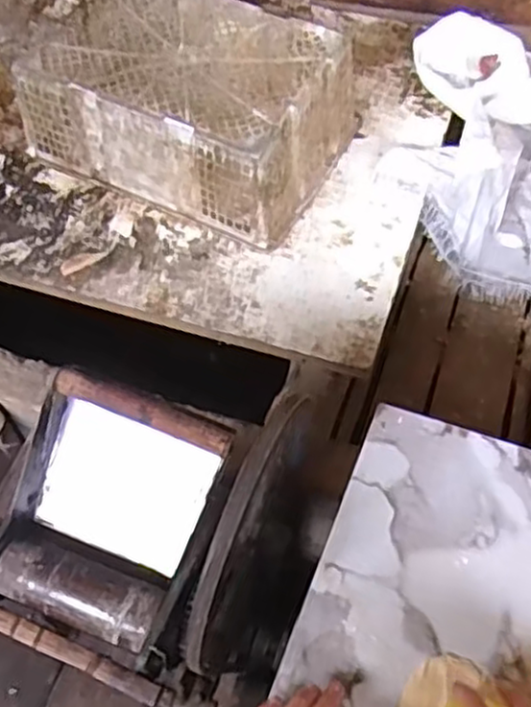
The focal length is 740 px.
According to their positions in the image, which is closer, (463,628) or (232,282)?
(463,628)

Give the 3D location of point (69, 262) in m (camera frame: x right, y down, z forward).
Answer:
(-0.292, -0.135, 1.114)

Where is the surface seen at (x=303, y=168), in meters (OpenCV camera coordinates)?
(0.059, -0.285, 1.154)

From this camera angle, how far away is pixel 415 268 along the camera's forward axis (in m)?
1.317

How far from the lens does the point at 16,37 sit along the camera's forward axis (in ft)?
4.646

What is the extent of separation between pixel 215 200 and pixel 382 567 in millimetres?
654

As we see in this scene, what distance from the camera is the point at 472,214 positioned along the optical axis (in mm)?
1243

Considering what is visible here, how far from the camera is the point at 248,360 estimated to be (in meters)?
1.134

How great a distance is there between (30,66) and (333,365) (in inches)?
24.95

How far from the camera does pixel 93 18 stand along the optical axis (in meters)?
1.209

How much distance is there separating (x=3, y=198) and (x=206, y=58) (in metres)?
0.388

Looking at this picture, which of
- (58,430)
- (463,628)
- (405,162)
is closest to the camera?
(463,628)

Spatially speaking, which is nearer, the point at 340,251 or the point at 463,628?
the point at 463,628

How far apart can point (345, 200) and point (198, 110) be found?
26.9 cm

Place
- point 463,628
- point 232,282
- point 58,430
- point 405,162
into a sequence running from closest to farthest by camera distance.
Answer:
point 463,628 < point 58,430 < point 232,282 < point 405,162

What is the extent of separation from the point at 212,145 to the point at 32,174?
0.363 meters

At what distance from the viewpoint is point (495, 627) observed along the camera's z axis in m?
0.608

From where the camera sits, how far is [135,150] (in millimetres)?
1104

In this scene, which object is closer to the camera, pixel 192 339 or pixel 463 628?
pixel 463 628

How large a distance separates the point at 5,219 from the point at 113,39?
0.326 metres

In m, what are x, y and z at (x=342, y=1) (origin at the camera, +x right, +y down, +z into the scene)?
(0.151, -0.689, 1.482)

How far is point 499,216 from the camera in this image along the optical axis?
131.7 cm

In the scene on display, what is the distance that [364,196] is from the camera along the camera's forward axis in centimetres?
117.6
